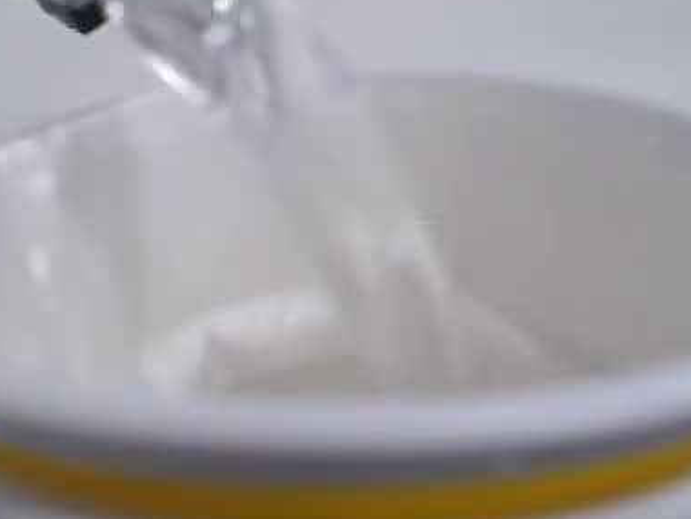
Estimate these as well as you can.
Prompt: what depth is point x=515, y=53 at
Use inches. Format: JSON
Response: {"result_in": 18.0}

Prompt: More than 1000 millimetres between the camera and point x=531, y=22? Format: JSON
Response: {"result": false}

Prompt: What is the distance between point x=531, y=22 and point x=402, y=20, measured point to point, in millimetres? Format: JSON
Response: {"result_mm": 73}

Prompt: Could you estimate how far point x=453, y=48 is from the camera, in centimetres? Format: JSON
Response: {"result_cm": 47.2}

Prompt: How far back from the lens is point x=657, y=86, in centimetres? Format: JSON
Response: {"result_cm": 41.2}

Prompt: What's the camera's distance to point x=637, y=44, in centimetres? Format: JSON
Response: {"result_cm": 45.4}

